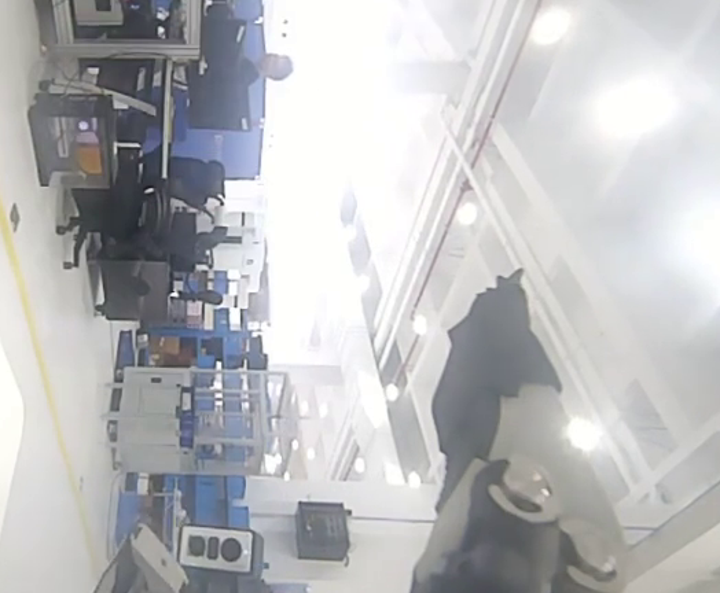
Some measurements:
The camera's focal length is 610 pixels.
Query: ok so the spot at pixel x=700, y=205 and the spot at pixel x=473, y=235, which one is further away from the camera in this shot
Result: The spot at pixel x=473, y=235.
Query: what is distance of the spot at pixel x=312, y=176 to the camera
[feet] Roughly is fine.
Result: 22 ft.
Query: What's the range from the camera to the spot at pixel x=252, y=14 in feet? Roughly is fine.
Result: 11 ft.
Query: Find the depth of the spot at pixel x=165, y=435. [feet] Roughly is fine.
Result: 19 ft.
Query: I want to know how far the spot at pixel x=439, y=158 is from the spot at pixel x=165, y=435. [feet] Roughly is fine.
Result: 13 ft.
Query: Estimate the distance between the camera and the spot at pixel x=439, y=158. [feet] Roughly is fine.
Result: 23 ft.
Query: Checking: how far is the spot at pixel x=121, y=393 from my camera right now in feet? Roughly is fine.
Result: 18 ft.
